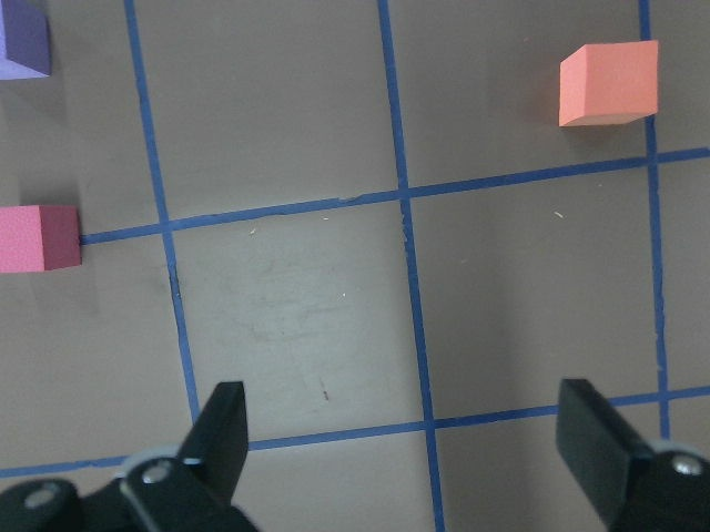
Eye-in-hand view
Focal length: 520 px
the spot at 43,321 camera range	53.0cm
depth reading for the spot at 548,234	50.7cm
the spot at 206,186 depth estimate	50.9cm
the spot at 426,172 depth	50.2cm
